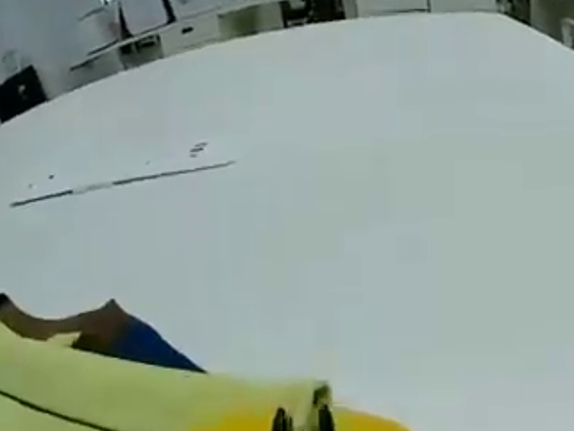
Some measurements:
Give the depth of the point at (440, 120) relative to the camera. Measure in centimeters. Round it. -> 28cm
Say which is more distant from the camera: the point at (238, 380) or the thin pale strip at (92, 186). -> the thin pale strip at (92, 186)
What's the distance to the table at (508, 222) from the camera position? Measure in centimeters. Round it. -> 18cm
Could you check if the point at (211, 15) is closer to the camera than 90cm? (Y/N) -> N
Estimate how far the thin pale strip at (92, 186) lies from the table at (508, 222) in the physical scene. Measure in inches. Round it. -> 13in
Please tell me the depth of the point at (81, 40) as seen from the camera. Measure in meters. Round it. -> 2.04m
